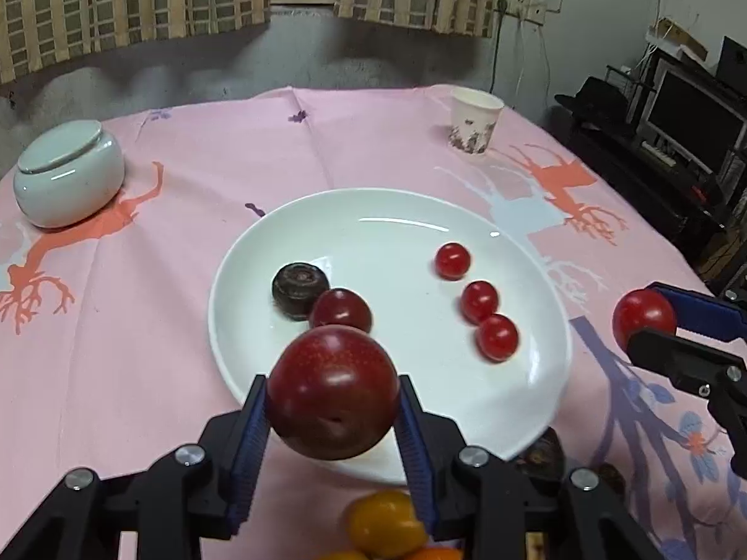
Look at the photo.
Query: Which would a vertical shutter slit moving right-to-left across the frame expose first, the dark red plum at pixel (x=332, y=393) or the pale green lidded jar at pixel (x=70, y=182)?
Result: the dark red plum
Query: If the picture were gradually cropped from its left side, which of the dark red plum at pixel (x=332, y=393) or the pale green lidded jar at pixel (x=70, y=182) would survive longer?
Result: the dark red plum
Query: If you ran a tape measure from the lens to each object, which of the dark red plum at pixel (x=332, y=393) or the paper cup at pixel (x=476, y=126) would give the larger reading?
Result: the paper cup
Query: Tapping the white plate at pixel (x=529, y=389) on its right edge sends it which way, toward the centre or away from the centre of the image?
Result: toward the centre
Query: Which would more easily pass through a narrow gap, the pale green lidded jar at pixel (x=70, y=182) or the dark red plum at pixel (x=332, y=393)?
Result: the dark red plum
